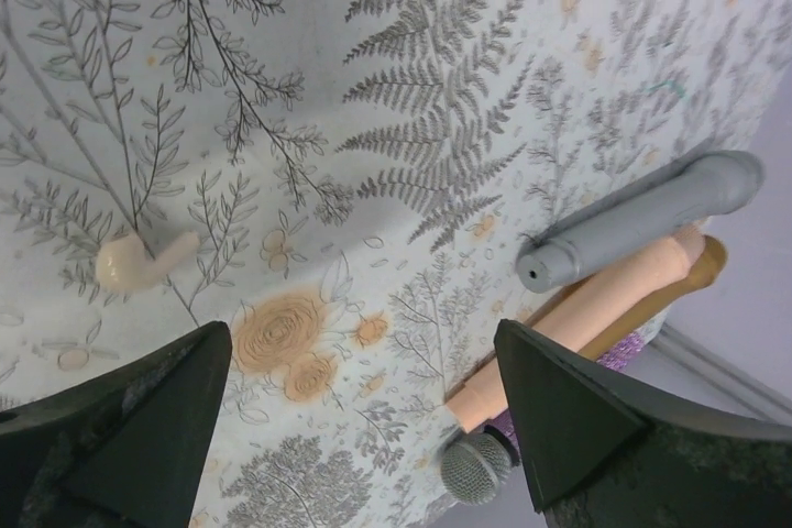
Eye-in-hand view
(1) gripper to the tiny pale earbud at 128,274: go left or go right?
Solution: Left.
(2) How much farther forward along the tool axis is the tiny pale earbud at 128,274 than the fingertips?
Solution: 13 millimetres.
